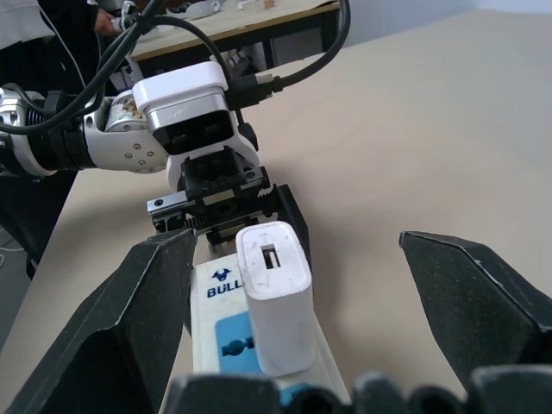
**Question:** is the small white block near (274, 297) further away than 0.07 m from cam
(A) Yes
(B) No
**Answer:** (A)

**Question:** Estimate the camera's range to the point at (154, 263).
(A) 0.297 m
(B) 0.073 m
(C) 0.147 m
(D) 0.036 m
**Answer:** (B)

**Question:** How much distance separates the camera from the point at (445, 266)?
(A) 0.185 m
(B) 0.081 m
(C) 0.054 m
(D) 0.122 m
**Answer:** (B)

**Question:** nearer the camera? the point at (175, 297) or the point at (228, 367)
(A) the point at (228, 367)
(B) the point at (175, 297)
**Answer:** (B)

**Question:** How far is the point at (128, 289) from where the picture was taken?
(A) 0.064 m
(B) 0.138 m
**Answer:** (A)

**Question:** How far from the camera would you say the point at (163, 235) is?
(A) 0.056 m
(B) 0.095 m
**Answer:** (B)

